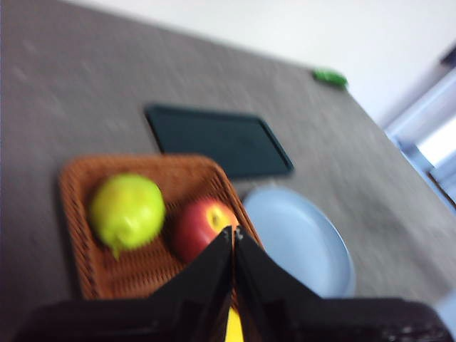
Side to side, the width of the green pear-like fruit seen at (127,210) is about 0.073 m.
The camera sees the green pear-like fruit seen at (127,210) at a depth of 0.297 m.
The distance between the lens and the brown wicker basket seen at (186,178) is 0.419 m.
